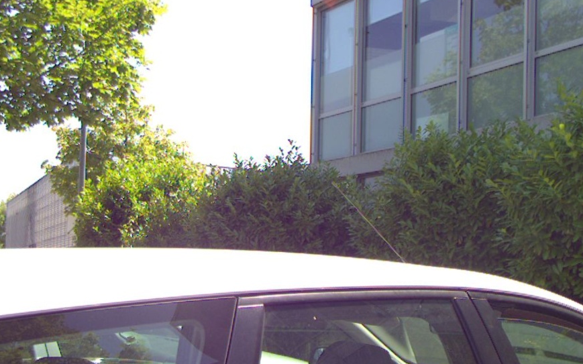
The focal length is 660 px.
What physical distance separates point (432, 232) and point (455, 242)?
0.33m

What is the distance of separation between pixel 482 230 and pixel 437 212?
0.49m

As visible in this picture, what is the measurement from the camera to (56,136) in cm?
1880

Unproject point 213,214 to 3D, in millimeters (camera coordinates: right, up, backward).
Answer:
(-1156, -458, -9696)

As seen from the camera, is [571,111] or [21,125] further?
[21,125]

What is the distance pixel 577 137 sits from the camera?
5.66 m

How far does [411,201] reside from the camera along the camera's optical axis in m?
7.44

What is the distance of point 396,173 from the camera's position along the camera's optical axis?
8.29m

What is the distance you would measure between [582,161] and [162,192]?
9.07 metres

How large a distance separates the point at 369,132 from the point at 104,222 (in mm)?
5420

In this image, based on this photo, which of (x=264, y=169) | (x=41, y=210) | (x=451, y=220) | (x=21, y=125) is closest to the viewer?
(x=451, y=220)

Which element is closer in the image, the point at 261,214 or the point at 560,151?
the point at 560,151

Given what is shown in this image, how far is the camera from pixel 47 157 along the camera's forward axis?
63.1 feet

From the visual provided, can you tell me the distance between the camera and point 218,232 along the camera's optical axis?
9.33 m

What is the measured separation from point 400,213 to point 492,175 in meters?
1.17

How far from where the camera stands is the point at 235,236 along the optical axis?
9.04 metres

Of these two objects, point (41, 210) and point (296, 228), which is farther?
point (41, 210)

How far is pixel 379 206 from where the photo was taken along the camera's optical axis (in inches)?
317

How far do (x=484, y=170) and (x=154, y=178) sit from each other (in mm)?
7454

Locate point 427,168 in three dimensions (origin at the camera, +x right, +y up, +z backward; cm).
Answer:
(156, 13, -804)

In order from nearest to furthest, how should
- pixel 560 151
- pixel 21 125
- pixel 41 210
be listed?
1. pixel 560 151
2. pixel 21 125
3. pixel 41 210

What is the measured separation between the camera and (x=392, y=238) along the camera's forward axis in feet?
25.6

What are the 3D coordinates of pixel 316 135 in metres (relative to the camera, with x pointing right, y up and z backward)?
(0.50, 0.93, -14.40)
